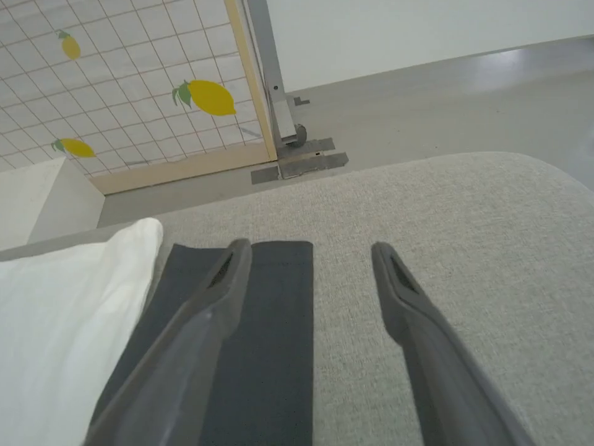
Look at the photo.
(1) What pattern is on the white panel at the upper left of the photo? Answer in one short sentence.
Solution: It has a grid of thin lines with yellow lemons on it.
(2) From the camera, how far is the point at x=270, y=346?
Solution: about 6.6 in
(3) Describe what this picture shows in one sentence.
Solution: A gripper's two dark fingers reach over a grey textured surface with a dark piece and a white piece of fabric-like material on it, while a lemon-patterned panel and a grey floor are visible behind.
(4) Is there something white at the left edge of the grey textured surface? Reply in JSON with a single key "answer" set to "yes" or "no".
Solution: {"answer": "yes"}
